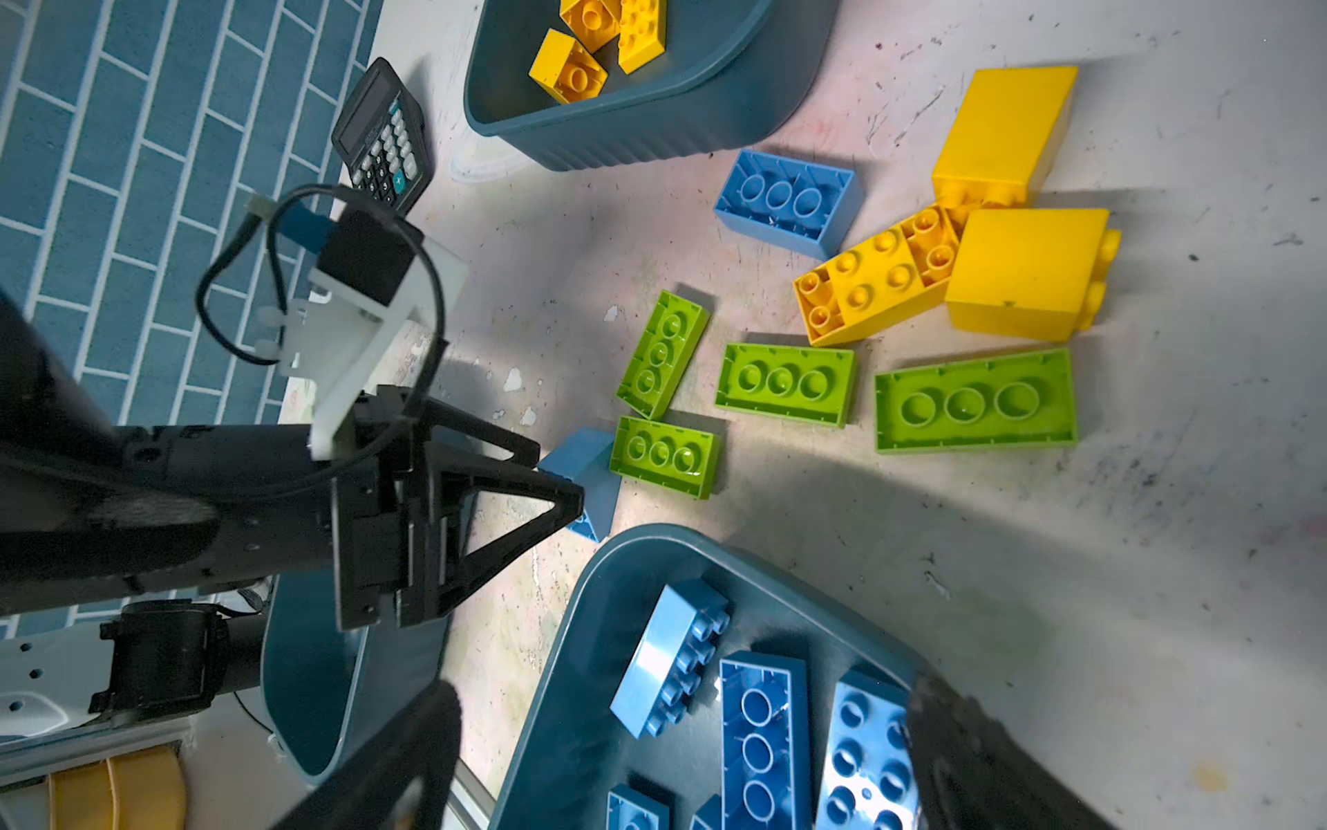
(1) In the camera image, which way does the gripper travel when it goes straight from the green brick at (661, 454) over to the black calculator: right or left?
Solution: left
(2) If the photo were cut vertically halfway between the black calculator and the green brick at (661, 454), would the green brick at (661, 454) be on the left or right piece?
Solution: right
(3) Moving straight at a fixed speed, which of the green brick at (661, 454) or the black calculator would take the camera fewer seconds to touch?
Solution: the green brick
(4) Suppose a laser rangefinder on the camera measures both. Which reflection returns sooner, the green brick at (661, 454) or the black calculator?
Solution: the green brick
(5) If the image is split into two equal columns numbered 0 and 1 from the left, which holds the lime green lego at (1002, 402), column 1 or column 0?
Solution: column 1
